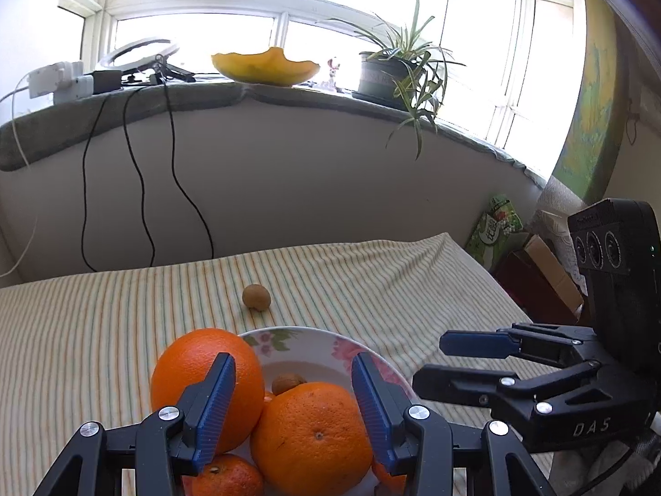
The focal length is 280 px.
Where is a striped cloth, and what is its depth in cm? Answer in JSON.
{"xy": [94, 348], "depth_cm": 20.0}
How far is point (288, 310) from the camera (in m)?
0.277
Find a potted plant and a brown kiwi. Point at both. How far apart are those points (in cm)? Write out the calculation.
Potted plant: at (404, 73), depth: about 34.0 cm
Brown kiwi: at (285, 381), depth: about 18.9 cm
Offset in the image plane: about 45.8 cm
Depth offset = 34.0 - 18.9 = 15.1 cm
Distance = sqrt(offset in the image plane^2 + depth offset^2) = sqrt(45.8^2 + 15.1^2) = 48.2 cm
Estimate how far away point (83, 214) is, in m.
0.333
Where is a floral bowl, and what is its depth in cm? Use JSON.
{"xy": [318, 354], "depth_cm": 21.6}
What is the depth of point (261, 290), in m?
0.264
